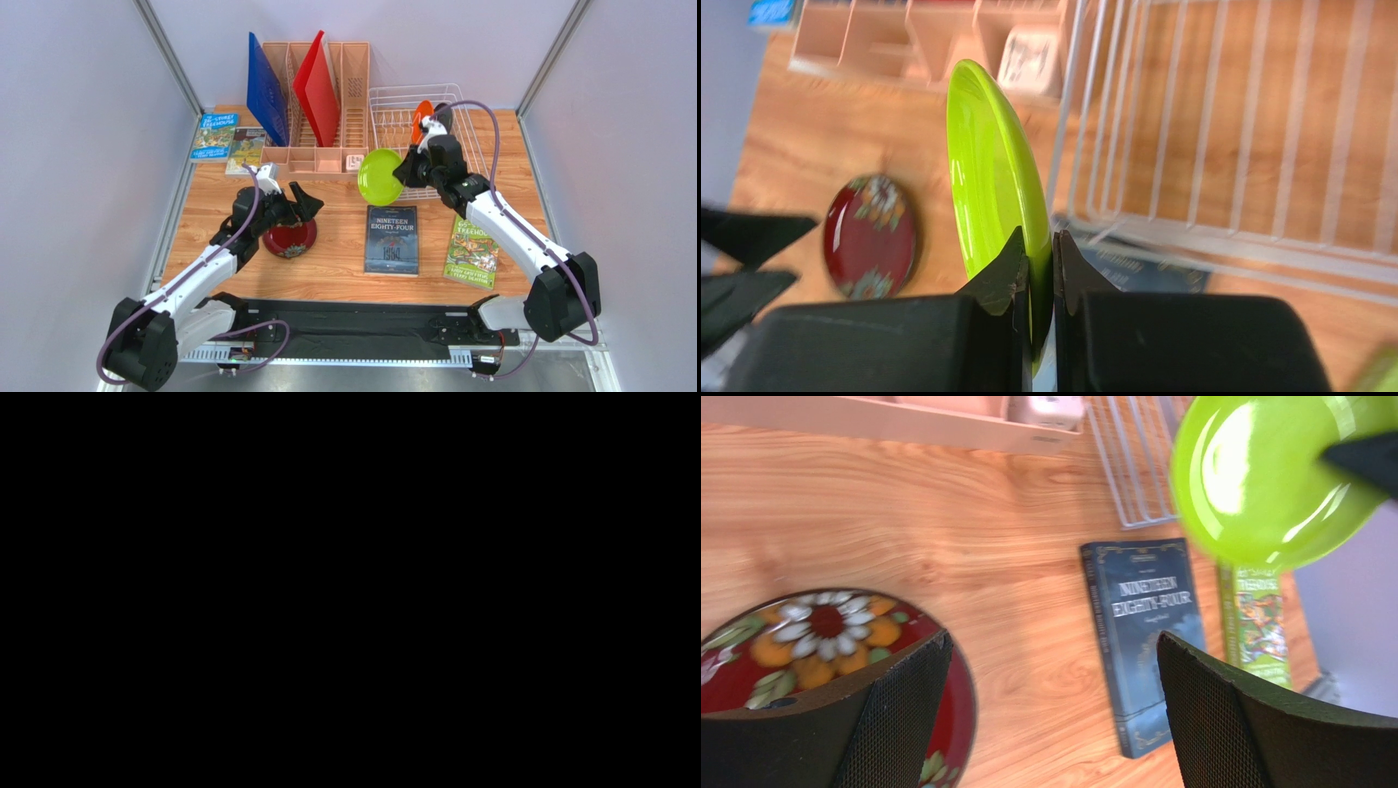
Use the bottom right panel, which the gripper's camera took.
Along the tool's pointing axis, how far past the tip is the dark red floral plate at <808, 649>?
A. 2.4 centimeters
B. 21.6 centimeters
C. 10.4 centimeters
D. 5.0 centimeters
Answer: A. 2.4 centimeters
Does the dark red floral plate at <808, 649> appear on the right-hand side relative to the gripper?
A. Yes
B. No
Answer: B. No
